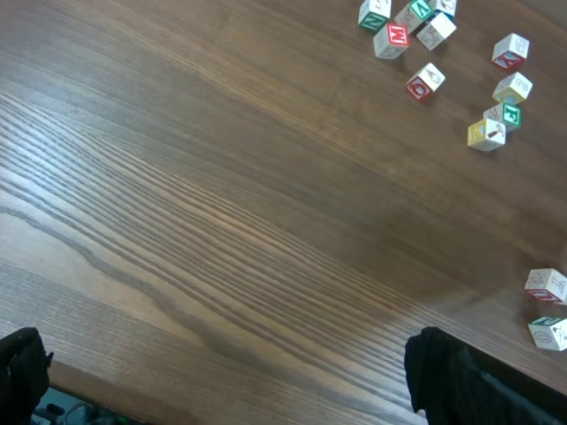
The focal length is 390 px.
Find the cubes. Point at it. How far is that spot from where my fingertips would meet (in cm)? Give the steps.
Where the fingertips would meet: at (229, 348), depth ≈ 9.5 cm
Cubes: at (391, 36), depth ≈ 48.4 cm
Ahead = object depth − fingertip depth = 48.4 − 9.5 = 38.9 cm
Right of the fingertips ≈ 20.2 cm
Down from the fingertips ≈ -25.9 cm
Straight-line distance = √(ahead² + right² + down²) = √(38.9² + 20.2² + (-25.9)²) = 50.9 cm
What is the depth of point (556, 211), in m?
0.52
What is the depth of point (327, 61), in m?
0.49
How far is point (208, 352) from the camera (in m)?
0.39
